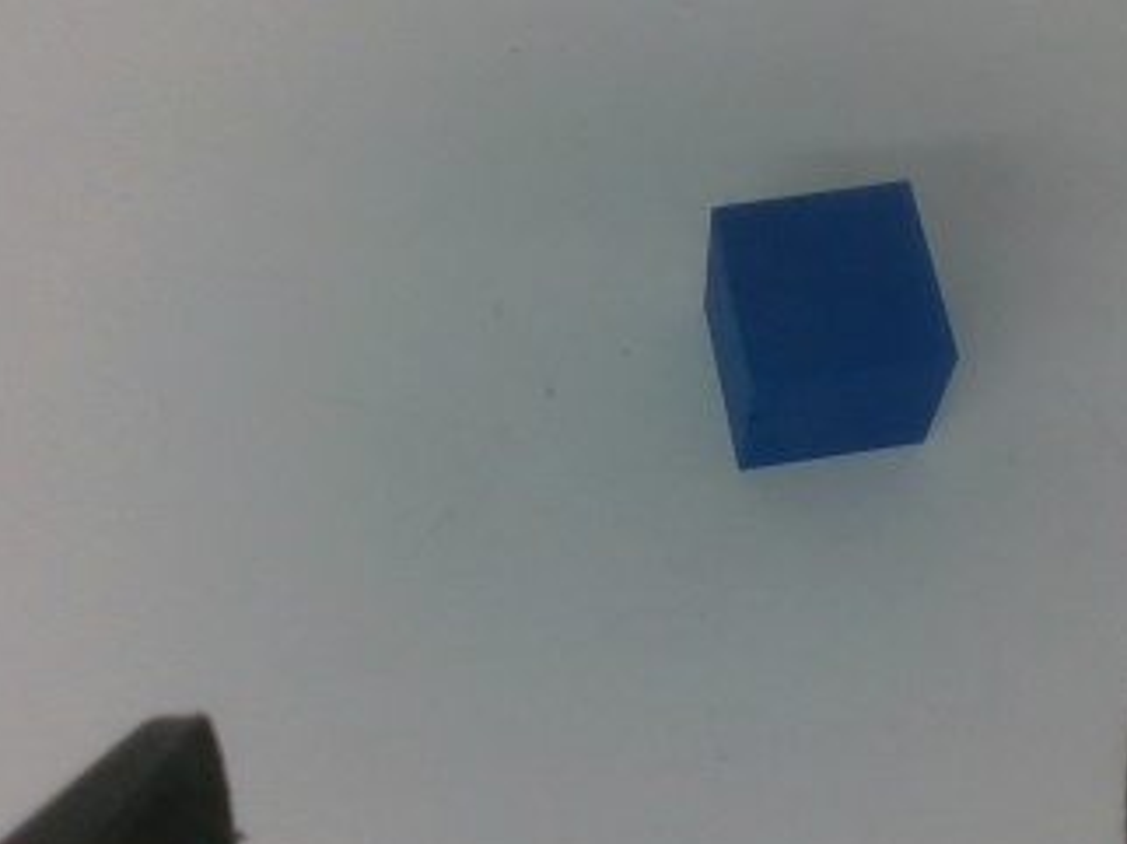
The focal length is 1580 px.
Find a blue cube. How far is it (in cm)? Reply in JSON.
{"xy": [831, 327], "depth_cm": 36.4}
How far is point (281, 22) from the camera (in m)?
0.471
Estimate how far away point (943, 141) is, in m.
0.450
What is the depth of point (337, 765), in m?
0.376
